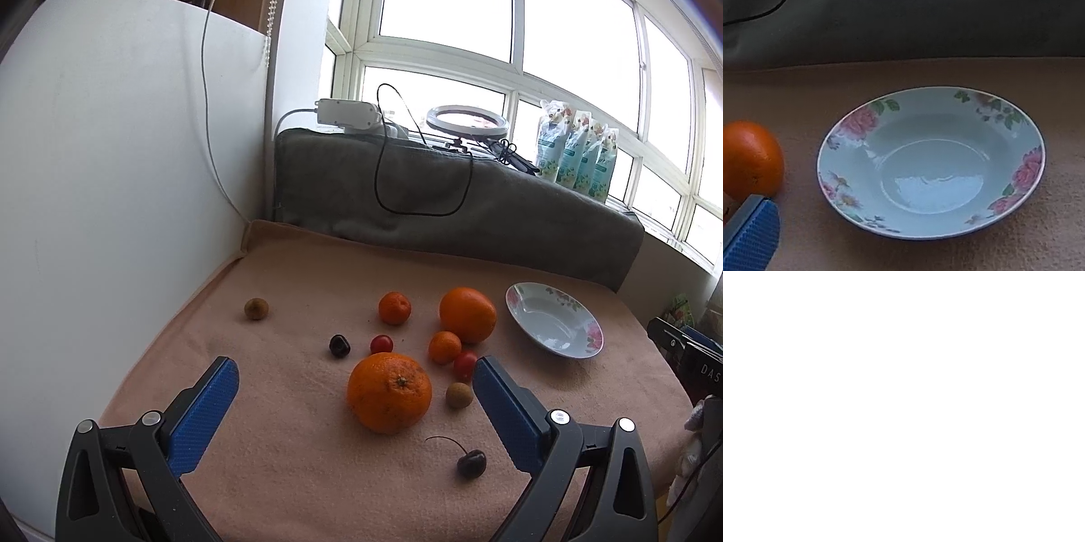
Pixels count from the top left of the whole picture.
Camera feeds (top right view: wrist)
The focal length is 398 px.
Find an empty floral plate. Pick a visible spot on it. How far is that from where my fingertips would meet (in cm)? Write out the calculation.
Where the fingertips would meet: at (943, 198), depth ≈ 12.9 cm
Empty floral plate: at (930, 170), depth ≈ 33.0 cm
Forward = object depth - fingertip depth = 33.0 - 12.9 = 20.1 cm
Right of the fingertips ≈ -0.9 cm
Down from the fingertips ≈ 3.2 cm
Distance = √(forward² + right² + down²) = √(20.1² + (-0.9)² + 3.2²) = 20.4 cm
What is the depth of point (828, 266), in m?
0.249
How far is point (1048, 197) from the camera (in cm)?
29.8
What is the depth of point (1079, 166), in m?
0.324
